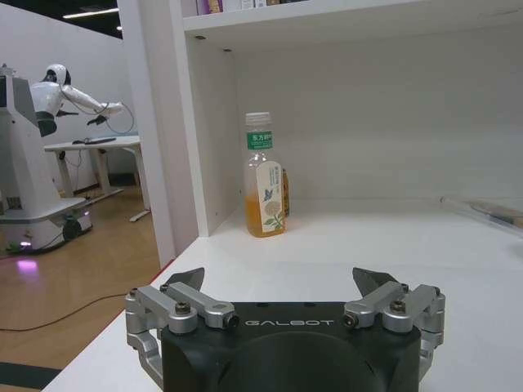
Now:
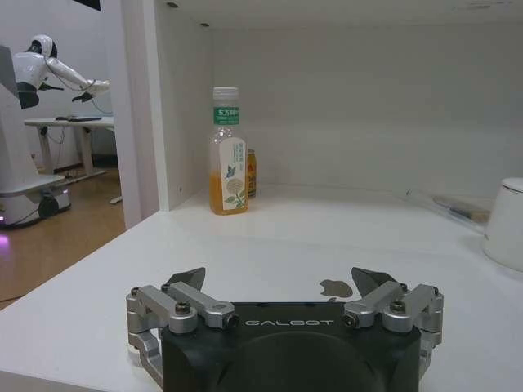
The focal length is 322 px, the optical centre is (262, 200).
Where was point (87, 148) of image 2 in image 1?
[103, 168]
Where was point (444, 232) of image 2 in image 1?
[489, 241]
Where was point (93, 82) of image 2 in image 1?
[107, 105]
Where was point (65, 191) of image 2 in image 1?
[87, 213]
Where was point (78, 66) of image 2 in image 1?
[90, 90]
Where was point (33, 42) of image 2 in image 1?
[48, 71]
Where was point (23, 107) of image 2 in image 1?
[42, 135]
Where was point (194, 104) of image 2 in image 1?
[223, 129]
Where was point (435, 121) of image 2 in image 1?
[465, 126]
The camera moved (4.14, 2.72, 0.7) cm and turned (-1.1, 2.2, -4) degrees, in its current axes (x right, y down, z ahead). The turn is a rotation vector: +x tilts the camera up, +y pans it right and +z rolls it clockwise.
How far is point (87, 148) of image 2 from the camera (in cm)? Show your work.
Match in image 1: (103, 168)
Lens distortion: small
Without the rotation = (103, 168) rotated by (1.1, -2.2, 4) degrees = (90, 149)
Parallax in x = 90 - 87 = 3 px, too small to triangulate
Depth by eye ~ 378.3 cm
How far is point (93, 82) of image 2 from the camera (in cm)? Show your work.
Match in image 1: (107, 105)
Lens distortion: small
Without the rotation = (107, 105) rotated by (1.1, -2.2, 4) degrees = (98, 85)
Parallax in x = 98 - 93 = 5 px, too small to triangulate
Depth by eye ~ 265.3 cm
